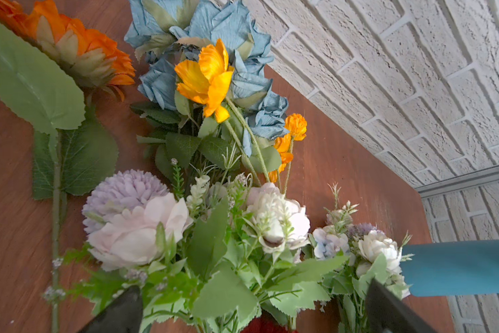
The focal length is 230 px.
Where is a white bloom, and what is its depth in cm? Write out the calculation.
Position in the image: (123, 243)
Endpoints: (131, 211), (151, 261)
Apparent size = √((151 - 131)² + (261 - 211)²) = 54 px
True size ≈ 3.3 cm
Distance from the camera = focal length × true size / apparent size = 230 × 3.3 / 54 = 14.1 cm
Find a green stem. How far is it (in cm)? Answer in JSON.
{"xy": [233, 107], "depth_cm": 21.8}
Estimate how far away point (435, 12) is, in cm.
37.3
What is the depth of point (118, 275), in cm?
13.1
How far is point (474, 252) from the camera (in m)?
0.41
